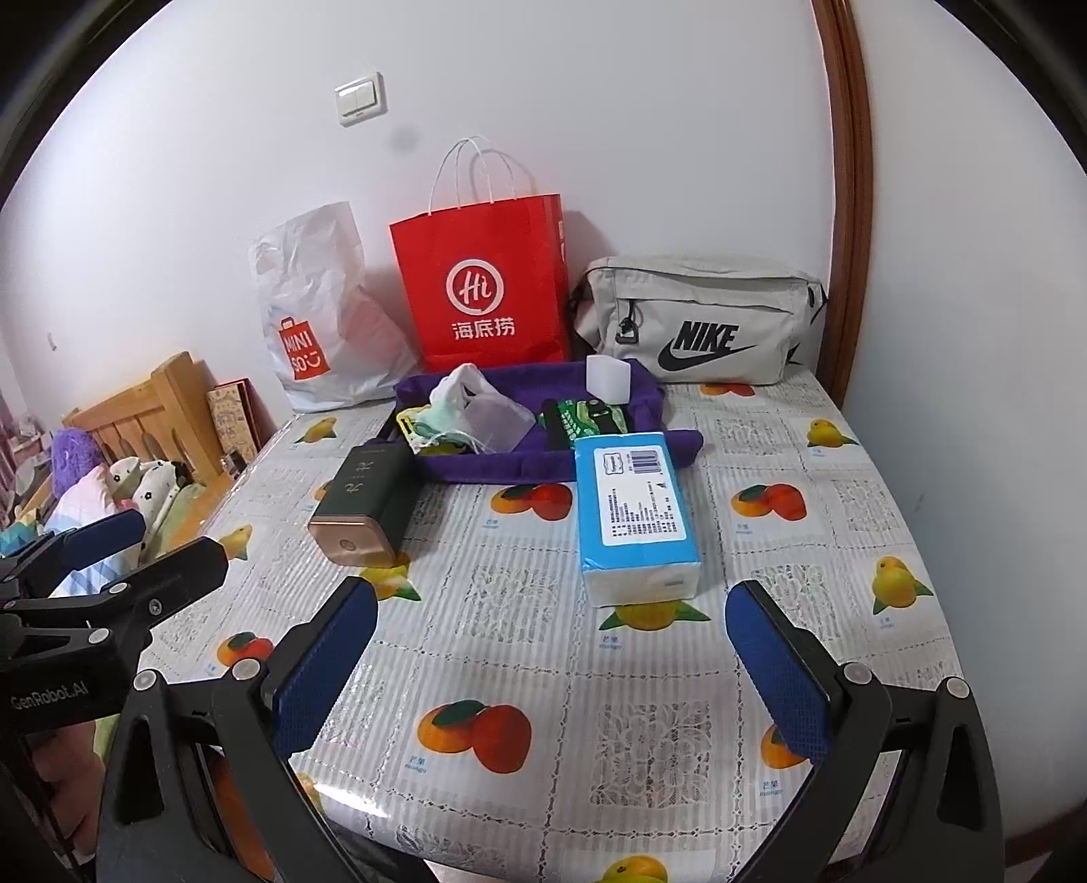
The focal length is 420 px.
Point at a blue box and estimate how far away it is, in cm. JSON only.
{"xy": [639, 556], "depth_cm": 29.2}
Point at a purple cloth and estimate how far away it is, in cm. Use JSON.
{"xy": [530, 464], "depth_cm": 43.5}
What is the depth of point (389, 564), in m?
0.37
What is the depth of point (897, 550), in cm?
31.0
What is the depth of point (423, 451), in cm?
46.1
